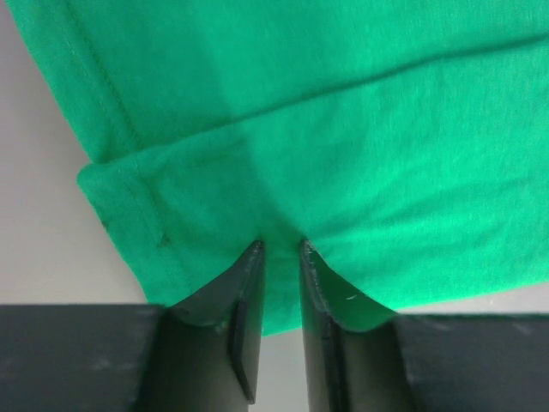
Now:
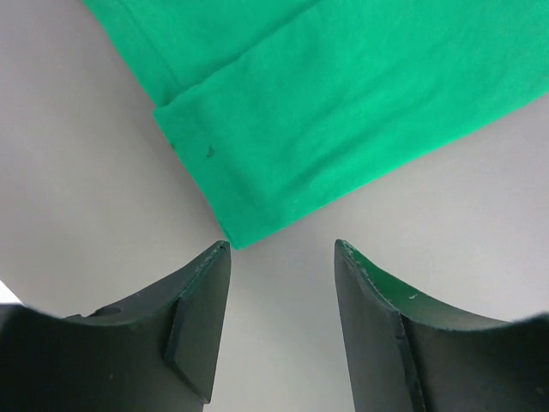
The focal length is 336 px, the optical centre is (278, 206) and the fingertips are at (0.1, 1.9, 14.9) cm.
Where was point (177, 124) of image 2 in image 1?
[116, 195]
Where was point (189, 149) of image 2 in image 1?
[129, 232]
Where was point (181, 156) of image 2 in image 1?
[117, 241]
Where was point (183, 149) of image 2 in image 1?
[120, 231]
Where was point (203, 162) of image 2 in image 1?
[149, 253]
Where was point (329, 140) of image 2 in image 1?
[334, 257]
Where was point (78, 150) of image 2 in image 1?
out of view
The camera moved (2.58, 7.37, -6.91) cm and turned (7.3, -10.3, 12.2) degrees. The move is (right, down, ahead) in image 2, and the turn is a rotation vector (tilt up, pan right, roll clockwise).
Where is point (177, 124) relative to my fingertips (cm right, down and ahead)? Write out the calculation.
In image 1: (116, 195)
Lens distortion: small
Without the rotation = (116, 195) rotated by (-7.3, 10.3, -12.2) degrees = (189, 263)
Disparity in y = 263 - 124 = 139 px
Pixels from centre = 263 - 206 = 57 px
Depth = (focal length × move down - pixels from centre × move ahead) / disparity = (336 × 7.37 - 57 × (-6.91)) / 139 = (2476.32 - (-393.87)) / 139 = 2870.19 / 139 = 20.6 cm
Right of the camera = (x - centre x) × depth / focal length = (177 - 278) × 20.6 / 336 = -6.2 cm
Down from the camera = (y - centre y) × depth / focal length = (124 - 206) × 20.6 / 336 = -5.0 cm
Offset = (right, down, depth) - fingertips = (-6.2, -5.0, 20.6) - (0.1, 1.9, 14.9) = (-6.3, -6.9, 5.7) cm
If I closed now, would that point be between the fingertips? no
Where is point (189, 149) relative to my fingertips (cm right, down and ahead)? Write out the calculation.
In image 1: (129, 232)
Lens distortion: small
Without the rotation = (129, 232) rotated by (-7.3, 10.3, -12.2) degrees = (207, 297)
Disparity in y = 297 - 149 = 148 px
Pixels from centre = 297 - 206 = 91 px
Depth = (focal length × move down - pixels from centre × move ahead) / disparity = (336 × 7.37 - 91 × (-6.91)) / 148 = (2476.32 - (-628.81)) / 148 = 3105.13 / 148 = 21.0 cm
Right of the camera = (x - centre x) × depth / focal length = (189 - 278) × 21.0 / 336 = -5.6 cm
Down from the camera = (y - centre y) × depth / focal length = (149 - 206) × 21.0 / 336 = -3.6 cm
Offset = (right, down, depth) - fingertips = (-5.6, -3.6, 21.0) - (0.1, 1.9, 14.9) = (-5.7, -5.5, 6.1) cm
If I closed now, would that point be between the fingertips? no
